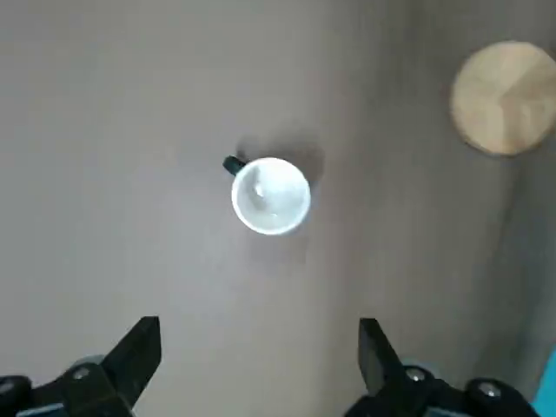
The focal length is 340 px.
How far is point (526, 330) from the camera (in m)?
0.532
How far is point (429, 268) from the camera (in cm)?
51.7
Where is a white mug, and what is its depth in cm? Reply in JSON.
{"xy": [271, 191], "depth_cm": 49.7}
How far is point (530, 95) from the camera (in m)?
0.464
